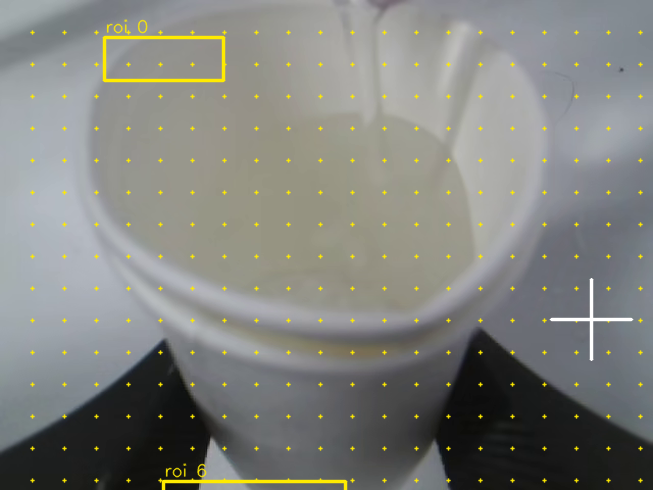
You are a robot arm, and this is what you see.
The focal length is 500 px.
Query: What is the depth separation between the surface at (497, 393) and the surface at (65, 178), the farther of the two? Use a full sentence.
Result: The surface at (65, 178) is farther from the camera than the surface at (497, 393) by 20.1 cm.
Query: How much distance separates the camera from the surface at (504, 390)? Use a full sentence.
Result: The estimated depth of the surface at (504, 390) from the camera is 7.8 cm.
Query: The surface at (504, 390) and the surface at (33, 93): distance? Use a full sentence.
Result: The segment joining the surface at (504, 390) and the surface at (33, 93) has a length of 36.5 cm.
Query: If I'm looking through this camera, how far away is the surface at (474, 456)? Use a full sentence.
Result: In camera coordinates, the surface at (474, 456) has a depth of 8.7 cm.
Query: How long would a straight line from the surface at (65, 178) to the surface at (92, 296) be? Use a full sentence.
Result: The 3D distance between the surface at (65, 178) and the surface at (92, 296) comes to 8.7 cm.
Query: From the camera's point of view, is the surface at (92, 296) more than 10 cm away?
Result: Yes
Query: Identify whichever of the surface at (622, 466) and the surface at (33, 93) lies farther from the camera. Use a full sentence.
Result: Of the surface at (622, 466) and the surface at (33, 93), the more distant from the viewpoint is the surface at (33, 93).
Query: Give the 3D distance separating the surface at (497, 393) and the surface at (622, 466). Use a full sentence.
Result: The real-world distance between the surface at (497, 393) and the surface at (622, 466) is approximately 2.1 cm.
